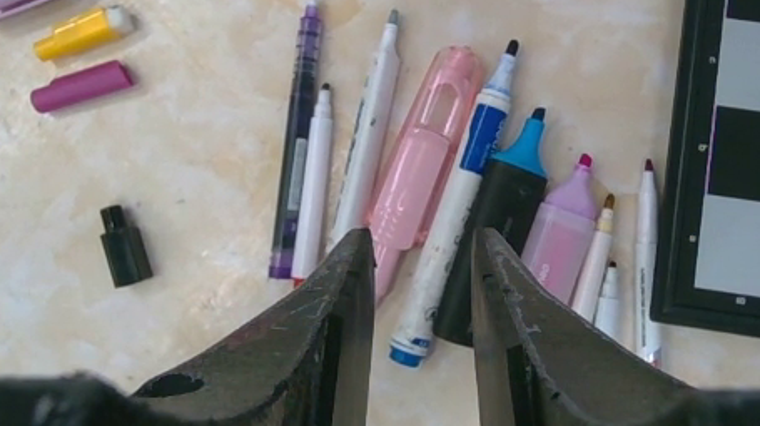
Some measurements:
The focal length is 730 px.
The TCP must translate sideways to align with the magenta cap at pixel (106, 79), by 138 mm to the left.
The distance from the fingertips to the black cap at pixel (131, 268) is 191 mm.
The yellow cap at pixel (101, 25) sits 304 mm from the camera.
